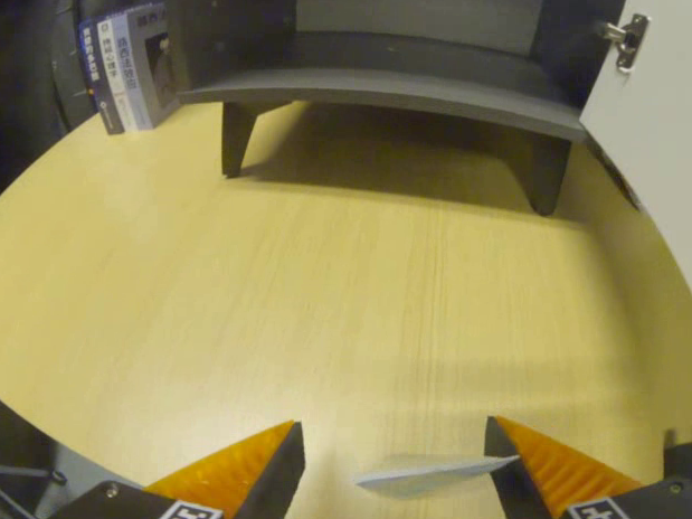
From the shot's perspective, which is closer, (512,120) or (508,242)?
(512,120)

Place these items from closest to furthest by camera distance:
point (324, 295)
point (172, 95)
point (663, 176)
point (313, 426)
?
point (663, 176) → point (313, 426) → point (324, 295) → point (172, 95)

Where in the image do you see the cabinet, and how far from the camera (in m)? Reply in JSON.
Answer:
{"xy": [390, 40], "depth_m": 0.381}

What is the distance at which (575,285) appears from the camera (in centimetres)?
28.1

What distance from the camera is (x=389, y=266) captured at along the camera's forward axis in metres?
0.296

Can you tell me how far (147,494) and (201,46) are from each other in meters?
0.337

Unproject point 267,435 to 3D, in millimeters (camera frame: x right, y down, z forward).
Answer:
(-34, 79, 129)

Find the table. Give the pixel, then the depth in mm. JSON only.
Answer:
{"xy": [346, 298], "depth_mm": 278}

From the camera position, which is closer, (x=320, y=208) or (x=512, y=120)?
(x=512, y=120)

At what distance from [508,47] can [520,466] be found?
55.8cm

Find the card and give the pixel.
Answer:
[422, 474]

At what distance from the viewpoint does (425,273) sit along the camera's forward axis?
11.46 inches

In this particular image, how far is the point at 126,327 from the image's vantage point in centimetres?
26.1

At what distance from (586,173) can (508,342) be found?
0.311 meters

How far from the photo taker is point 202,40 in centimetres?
24.0

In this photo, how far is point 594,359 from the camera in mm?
236

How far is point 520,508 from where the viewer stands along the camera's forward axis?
3.06 inches

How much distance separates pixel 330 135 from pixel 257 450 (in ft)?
1.290

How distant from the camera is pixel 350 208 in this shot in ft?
1.111

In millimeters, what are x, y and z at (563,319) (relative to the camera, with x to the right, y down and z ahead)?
(179, 54, 260)
